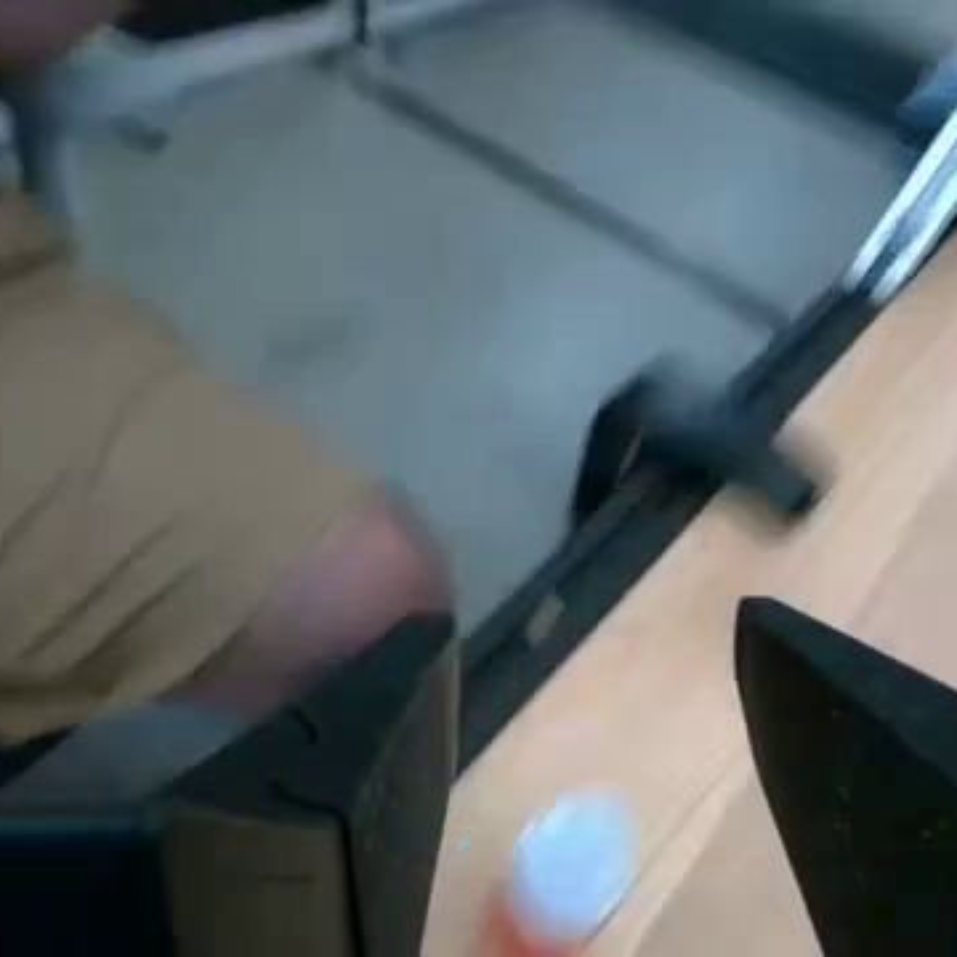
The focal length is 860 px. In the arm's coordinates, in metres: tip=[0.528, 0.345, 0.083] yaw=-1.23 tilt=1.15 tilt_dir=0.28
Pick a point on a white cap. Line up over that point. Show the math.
White cap: pixel (575, 854)
Spot straight below the gripper: (517, 859)
Offset right in the image ≈ 0.003 m
Offset up in the image ≈ -0.016 m
Image right, in the arm's axes = (cos(yaw), sin(yaw)) = (cos(-1.23), sin(-1.23)) = (0.334, -0.942)
Image up, in the arm's axes = (-sin(yaw), cos(yaw)) = (0.942, 0.334)
Move = offset right × image right + offset up × image up = 0.003 × (0.334, -0.942) + (-0.016) × (0.942, 0.334) = (-0.014, -0.008) m
Target = tip + move = (0.528, 0.345) + (-0.014, -0.008) = (0.514, 0.337) m
Distance to move = √((-0.014)² + (-0.008)²) = 0.016 m
Lined up already (within 0.02 m)? 0.016 < 0.02, so yes
